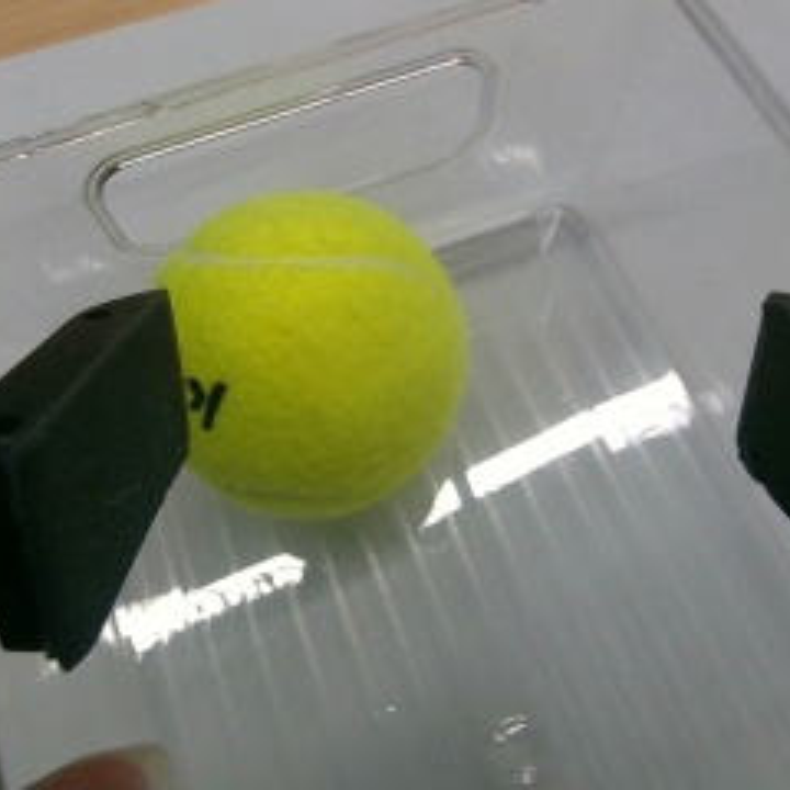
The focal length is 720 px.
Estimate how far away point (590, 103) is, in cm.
22.3
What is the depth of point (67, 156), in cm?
12.7
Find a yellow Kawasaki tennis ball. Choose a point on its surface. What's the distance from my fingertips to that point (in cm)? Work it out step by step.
Where the fingertips would meet: at (449, 364), depth ≈ 10.8 cm
Yellow Kawasaki tennis ball: at (314, 297), depth ≈ 12.1 cm
Forward = object depth - fingertip depth = 12.1 - 10.8 = 1.3 cm
Right of the fingertips ≈ -2.2 cm
Down from the fingertips ≈ -1.2 cm
Straight-line distance = √(forward² + right² + down²) = √(1.3² + (-2.2)² + (-1.2)²) = 2.8 cm
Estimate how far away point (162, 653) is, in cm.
16.1
